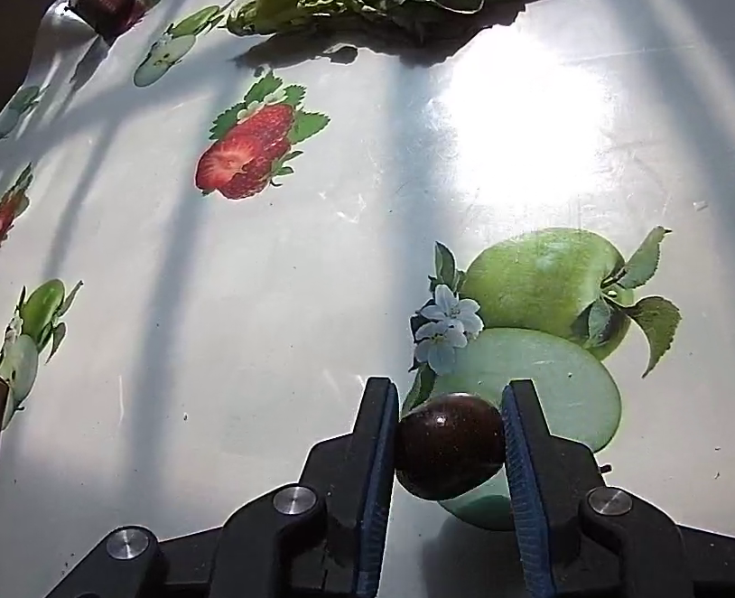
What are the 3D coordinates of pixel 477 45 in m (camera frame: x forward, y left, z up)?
(0.224, -0.047, 0.112)

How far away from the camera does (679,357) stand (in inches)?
5.12

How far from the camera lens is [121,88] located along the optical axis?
0.384 m

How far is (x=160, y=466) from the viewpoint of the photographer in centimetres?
18.8

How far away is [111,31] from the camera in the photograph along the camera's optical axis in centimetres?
49.4

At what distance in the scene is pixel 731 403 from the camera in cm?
11.8

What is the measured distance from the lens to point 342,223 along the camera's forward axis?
204mm

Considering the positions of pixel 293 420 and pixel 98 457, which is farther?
pixel 98 457

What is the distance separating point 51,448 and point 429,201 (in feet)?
0.656

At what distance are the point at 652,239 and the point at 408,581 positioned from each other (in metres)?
0.120

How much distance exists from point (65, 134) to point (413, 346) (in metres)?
0.377

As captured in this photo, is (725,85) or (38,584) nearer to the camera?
(725,85)

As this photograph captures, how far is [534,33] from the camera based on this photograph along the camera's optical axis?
214 millimetres

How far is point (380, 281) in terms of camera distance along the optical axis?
184 mm

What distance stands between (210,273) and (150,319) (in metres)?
0.036

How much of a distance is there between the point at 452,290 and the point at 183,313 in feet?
0.371

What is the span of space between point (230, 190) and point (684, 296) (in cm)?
19.3

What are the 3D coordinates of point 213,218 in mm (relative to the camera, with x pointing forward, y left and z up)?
(241, 70, 35)

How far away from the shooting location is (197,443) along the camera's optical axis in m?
0.185

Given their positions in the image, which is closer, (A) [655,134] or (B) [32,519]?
(A) [655,134]

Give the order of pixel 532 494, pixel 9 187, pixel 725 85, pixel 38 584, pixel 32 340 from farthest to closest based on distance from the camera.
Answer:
1. pixel 9 187
2. pixel 32 340
3. pixel 38 584
4. pixel 725 85
5. pixel 532 494

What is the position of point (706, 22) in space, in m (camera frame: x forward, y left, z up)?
(0.177, -0.138, 0.114)

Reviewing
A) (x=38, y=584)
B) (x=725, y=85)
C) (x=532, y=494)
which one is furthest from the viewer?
(x=38, y=584)
